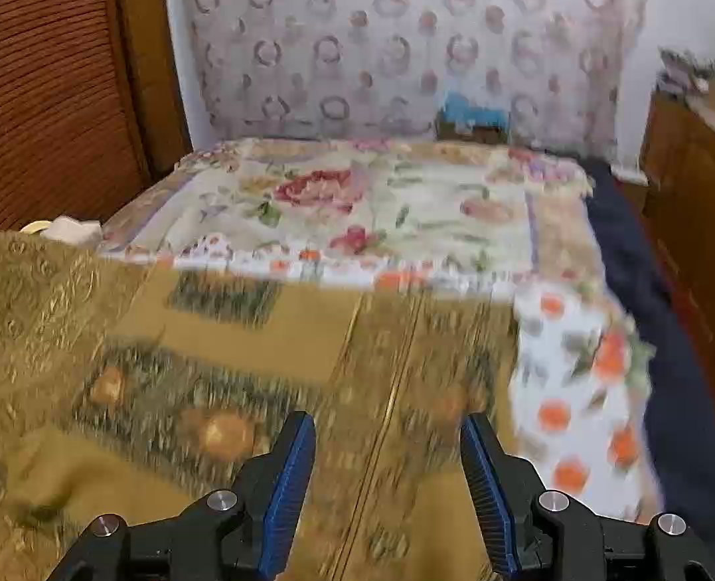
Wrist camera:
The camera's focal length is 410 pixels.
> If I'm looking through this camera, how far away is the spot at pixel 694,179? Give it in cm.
115.4 cm
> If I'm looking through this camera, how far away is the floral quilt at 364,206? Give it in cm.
102.3 cm
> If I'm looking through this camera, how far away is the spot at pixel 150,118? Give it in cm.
125.1 cm
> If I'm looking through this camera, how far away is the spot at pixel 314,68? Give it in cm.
185.6 cm
